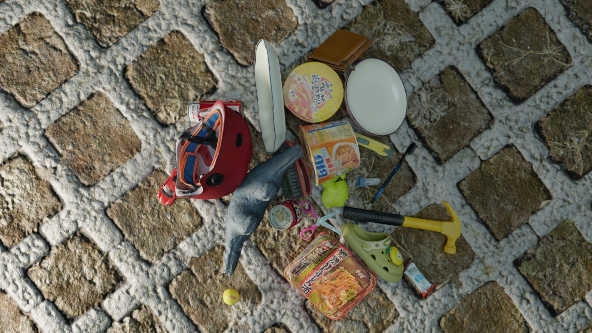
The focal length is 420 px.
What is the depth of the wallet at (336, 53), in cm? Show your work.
Edges: (308, 59), (372, 41)
Physical size across the line of sight ~ 15.8 cm
Size in the image = sqrt((372 - 308)**2 + (59 - 41)**2) = 66 px
Depth = focal length * physical size / size in the image = 420 * 15.8 / 66 = 100.5 cm
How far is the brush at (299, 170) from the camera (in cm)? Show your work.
Edges: (287, 140), (299, 198)
Physical size across the line of sight ~ 14.7 cm
Size in the image = sqrt((299 - 287)**2 + (198 - 140)**2) = 59 px
Depth = focal length * physical size / size in the image = 420 * 14.7 / 59 = 104.6 cm
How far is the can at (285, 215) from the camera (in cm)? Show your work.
Edges: (268, 215), (303, 215)
Physical size across the line of sight ~ 8.3 cm
Size in the image = 303 - 268 = 35 px
Depth = focal length * physical size / size in the image = 420 * 8.3 / 35 = 99.6 cm
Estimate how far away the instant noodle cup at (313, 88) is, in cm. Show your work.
Edges: (313, 61), (313, 123)
Physical size across the line of sight ~ 14.8 cm
Size in the image = 123 - 61 = 62 px
Depth = focal length * physical size / size in the image = 420 * 14.8 / 62 = 100.3 cm
